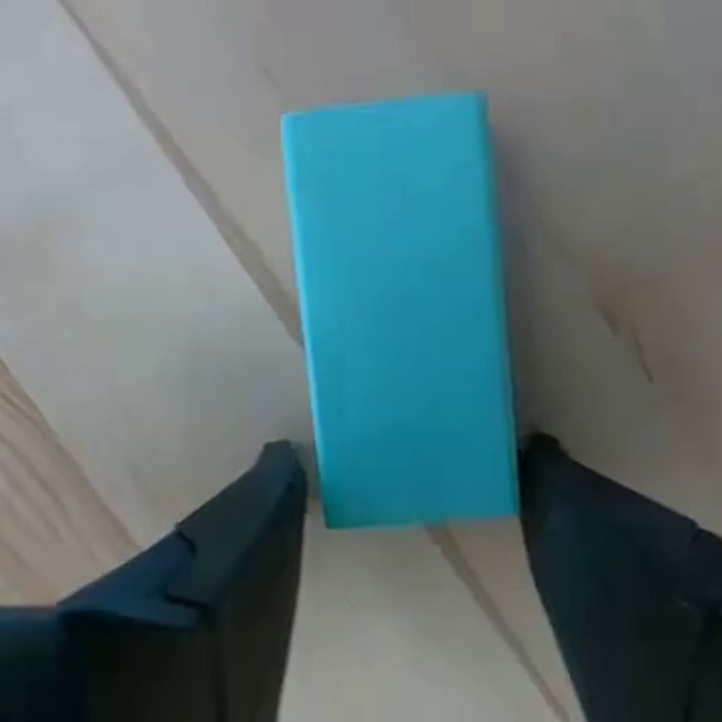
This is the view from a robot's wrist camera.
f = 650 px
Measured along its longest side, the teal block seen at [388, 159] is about 5 cm.
